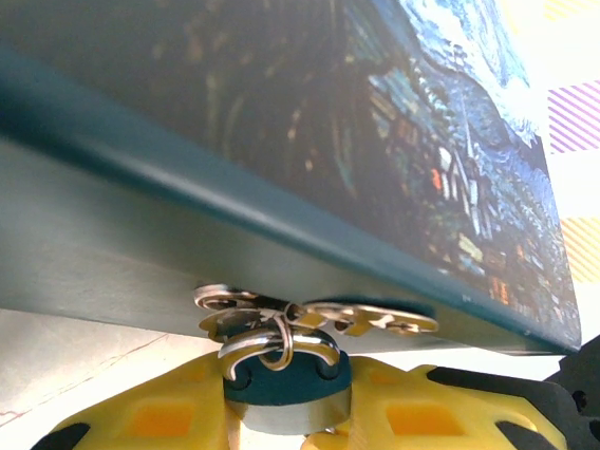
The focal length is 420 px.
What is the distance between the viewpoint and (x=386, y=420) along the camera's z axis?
0.210ft

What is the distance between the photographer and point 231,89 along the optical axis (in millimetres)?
44

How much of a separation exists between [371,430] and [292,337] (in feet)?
0.065

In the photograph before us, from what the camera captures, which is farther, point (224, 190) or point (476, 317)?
point (476, 317)

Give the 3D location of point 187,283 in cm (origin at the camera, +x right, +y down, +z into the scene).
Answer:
(-1.8, 0.9, 6.5)

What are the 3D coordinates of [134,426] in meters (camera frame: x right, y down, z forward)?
(-0.027, 0.032, 0.066)

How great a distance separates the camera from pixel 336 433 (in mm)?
110

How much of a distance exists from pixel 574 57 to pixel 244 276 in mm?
654

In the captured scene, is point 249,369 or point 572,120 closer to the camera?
point 249,369

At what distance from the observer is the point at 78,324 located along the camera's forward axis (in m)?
0.109

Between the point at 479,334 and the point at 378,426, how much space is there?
0.036m

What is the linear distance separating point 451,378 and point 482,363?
0.237 meters

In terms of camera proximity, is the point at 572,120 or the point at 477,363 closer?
the point at 477,363

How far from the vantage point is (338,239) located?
0.051 metres

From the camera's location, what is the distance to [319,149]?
52 millimetres

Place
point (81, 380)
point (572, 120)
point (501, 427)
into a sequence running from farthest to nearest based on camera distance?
point (572, 120), point (81, 380), point (501, 427)

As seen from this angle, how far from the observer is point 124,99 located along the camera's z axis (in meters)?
0.035

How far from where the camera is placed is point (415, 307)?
0.070 meters

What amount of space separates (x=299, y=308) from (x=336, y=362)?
0.018m

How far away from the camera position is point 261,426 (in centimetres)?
8.3

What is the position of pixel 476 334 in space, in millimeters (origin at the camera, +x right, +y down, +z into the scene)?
(37, 23, 87)

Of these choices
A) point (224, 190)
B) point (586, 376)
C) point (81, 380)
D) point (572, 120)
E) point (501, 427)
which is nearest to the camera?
point (224, 190)
